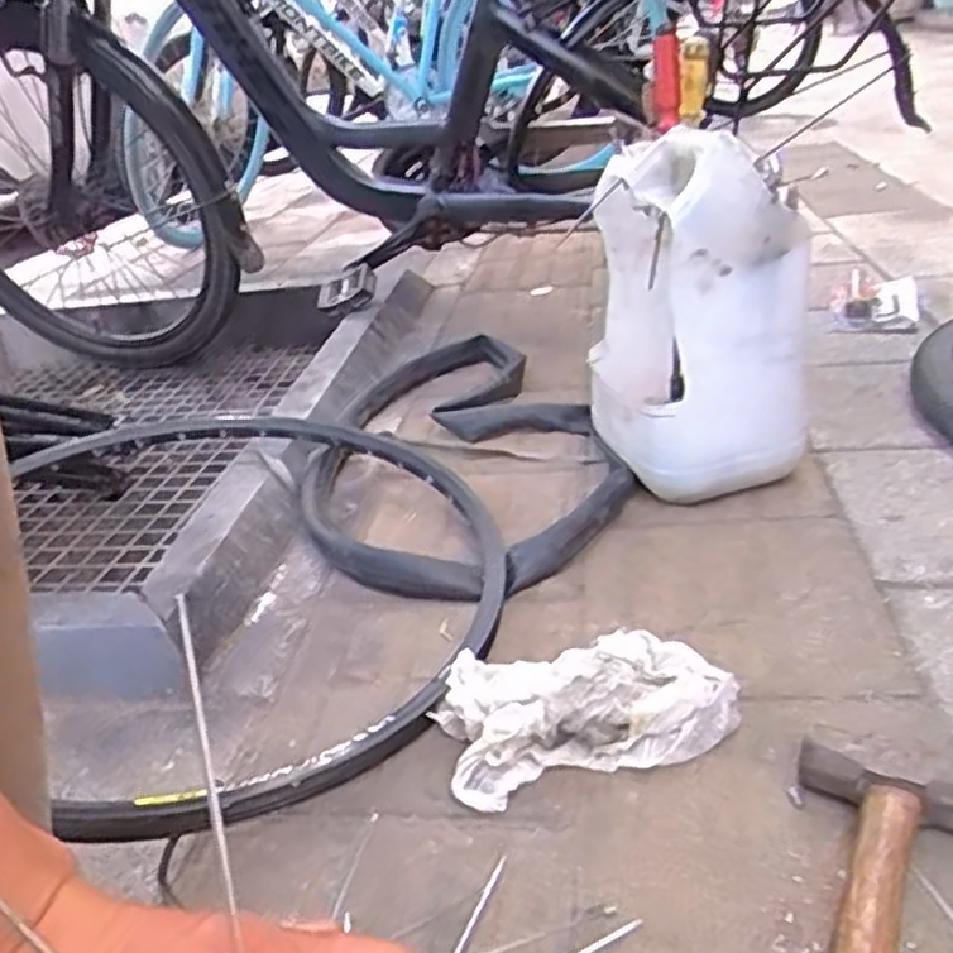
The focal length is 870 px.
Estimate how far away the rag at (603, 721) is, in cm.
62.2
